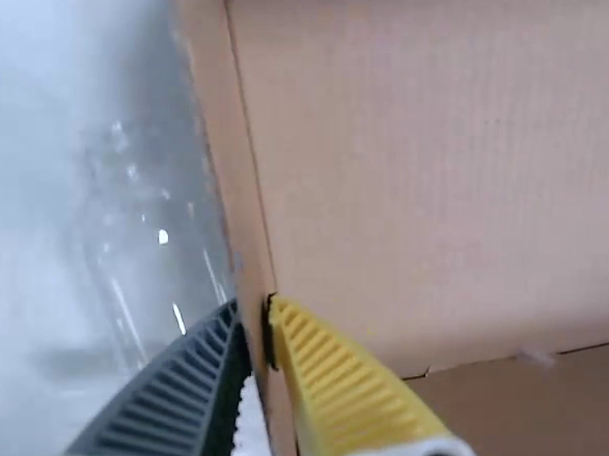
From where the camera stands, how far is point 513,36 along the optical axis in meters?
0.147

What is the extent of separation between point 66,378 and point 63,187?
3.22 inches

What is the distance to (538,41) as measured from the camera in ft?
0.488

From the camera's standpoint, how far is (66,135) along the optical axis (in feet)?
0.466

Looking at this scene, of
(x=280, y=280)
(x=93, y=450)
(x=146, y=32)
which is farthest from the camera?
(x=280, y=280)

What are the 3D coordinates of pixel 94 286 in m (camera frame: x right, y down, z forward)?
(-0.074, 0.021, 0.165)

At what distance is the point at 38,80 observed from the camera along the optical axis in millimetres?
135

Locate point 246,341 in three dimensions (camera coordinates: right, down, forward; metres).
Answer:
(-0.014, 0.028, 0.115)

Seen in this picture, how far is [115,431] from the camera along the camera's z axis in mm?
83

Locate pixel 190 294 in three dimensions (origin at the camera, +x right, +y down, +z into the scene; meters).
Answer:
(-0.041, 0.024, 0.167)

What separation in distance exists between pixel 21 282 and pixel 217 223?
0.074m

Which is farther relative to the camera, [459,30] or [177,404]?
[459,30]

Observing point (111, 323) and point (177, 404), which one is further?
point (111, 323)

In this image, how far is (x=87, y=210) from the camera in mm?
153

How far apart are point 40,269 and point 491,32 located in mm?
167

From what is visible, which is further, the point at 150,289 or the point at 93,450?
the point at 150,289

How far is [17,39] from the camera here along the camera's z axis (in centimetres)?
13.1

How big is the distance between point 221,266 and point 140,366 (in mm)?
57

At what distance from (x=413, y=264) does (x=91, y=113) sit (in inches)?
4.61

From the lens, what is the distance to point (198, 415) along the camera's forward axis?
0.087 m

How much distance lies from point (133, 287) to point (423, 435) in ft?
0.388

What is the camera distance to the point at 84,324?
0.172 meters

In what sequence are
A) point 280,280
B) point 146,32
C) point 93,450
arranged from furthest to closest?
point 280,280
point 146,32
point 93,450
